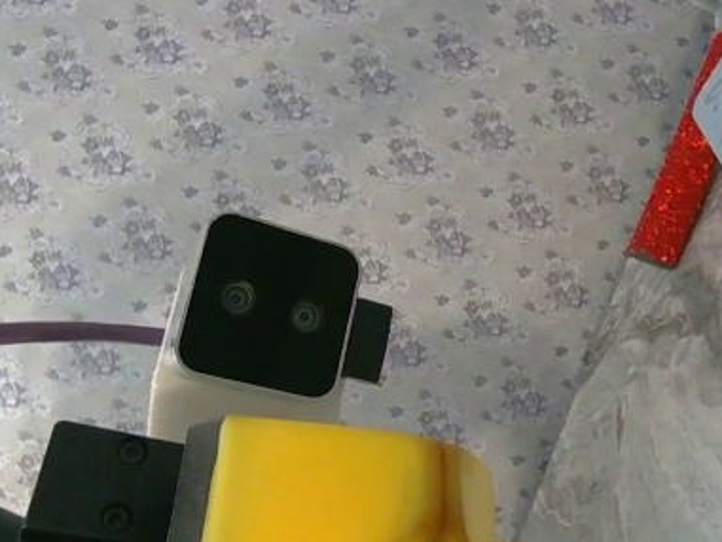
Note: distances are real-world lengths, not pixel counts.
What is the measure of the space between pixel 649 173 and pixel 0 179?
2.049 feet

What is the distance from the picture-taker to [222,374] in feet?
0.594

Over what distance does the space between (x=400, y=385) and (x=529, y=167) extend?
25.1cm

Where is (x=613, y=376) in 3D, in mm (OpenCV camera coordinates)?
(211, 88, 601)

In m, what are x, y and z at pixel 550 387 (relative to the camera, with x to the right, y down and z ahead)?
(0.187, 0.115, 0.712)

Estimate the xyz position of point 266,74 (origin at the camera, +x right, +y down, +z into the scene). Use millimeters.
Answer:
(-90, -189, 733)

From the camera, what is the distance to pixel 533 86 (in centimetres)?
74.1

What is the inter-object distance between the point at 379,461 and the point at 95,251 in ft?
2.155

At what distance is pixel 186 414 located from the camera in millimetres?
186

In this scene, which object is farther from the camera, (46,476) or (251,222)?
(251,222)

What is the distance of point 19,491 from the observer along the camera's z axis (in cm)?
67.7

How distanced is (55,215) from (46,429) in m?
0.196

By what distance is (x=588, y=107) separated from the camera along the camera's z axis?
0.741 meters

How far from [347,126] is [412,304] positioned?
18.4 centimetres

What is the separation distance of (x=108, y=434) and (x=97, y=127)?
24.09 inches

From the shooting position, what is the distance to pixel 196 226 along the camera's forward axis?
0.716 metres

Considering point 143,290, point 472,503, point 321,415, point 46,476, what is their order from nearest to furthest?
point 472,503, point 46,476, point 321,415, point 143,290

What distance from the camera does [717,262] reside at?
0.506 meters

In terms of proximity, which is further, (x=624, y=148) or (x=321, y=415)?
(x=624, y=148)

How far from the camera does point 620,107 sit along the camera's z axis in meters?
0.743

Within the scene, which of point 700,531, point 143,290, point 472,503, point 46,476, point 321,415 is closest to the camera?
point 472,503

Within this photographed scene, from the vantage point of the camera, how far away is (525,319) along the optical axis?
0.718m
